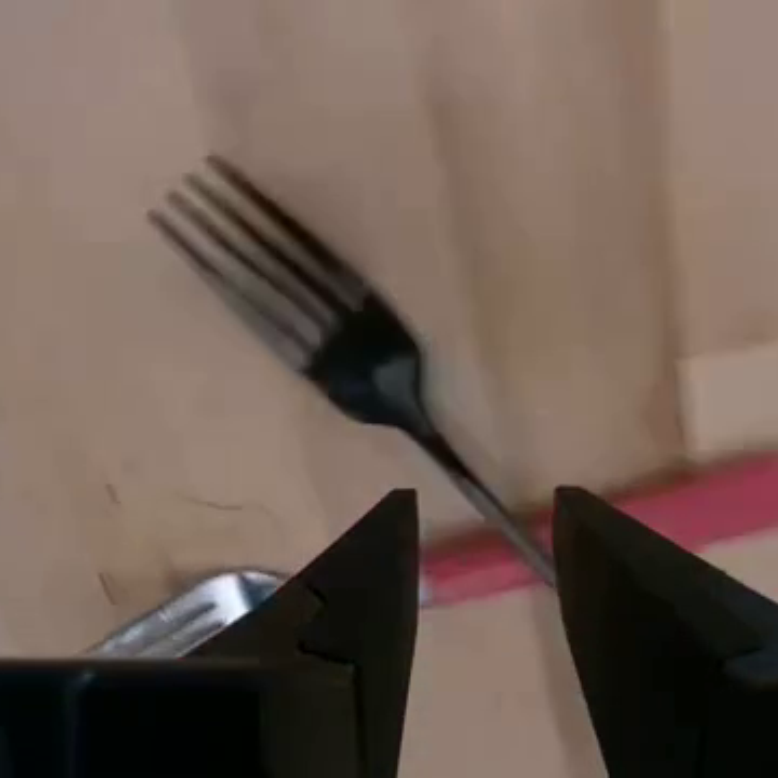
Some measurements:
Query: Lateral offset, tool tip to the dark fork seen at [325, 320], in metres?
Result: 0.033 metres left
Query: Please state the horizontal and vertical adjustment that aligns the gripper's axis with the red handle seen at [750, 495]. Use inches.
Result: 2.6 inches right, 0.9 inches down
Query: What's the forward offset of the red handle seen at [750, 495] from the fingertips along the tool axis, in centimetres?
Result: 4.8 centimetres
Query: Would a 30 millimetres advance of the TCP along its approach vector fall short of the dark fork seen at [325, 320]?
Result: Yes
